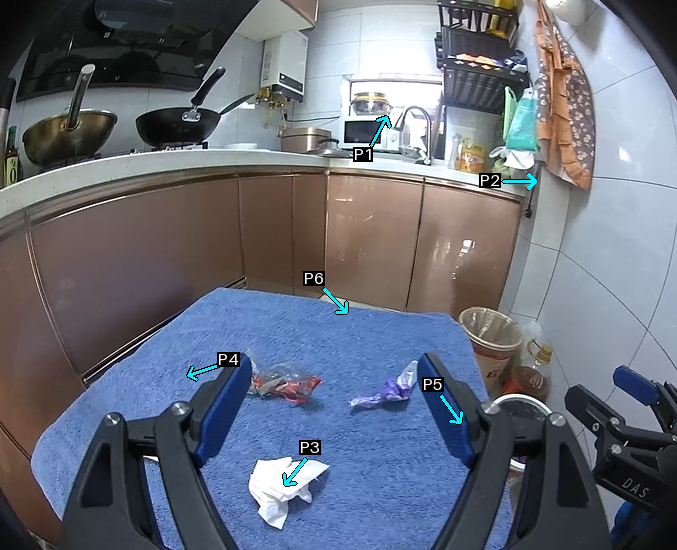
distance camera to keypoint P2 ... 69.9 centimeters
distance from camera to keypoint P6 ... 53.1 centimeters
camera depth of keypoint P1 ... 138.2 centimeters
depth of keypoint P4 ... 33.9 centimeters
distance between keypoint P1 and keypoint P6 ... 143.6 centimeters
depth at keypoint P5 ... 7.0 centimeters
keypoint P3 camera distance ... 18.1 centimeters
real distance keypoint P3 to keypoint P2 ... 110.4 centimeters
